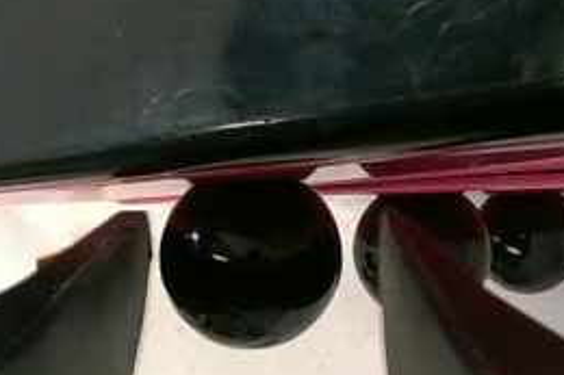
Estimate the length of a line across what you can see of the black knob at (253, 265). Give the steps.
Real span ≈ 3.0 cm
Opposite edges: (161, 265), (339, 265)
Span in pixels = 339 - 161 = 178 px
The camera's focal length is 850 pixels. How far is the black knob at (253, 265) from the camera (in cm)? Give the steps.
Depth = focal length · real span / span in pixels = 850 · 3.0 / 178 = 14.3 cm
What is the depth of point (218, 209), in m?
0.14
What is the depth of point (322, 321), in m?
0.32
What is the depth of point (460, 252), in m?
0.18
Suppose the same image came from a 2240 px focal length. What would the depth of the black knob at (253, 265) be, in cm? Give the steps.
Depth = focal length · real span / span in pixels = 2240 · 3.0 / 178 = 37.8 cm
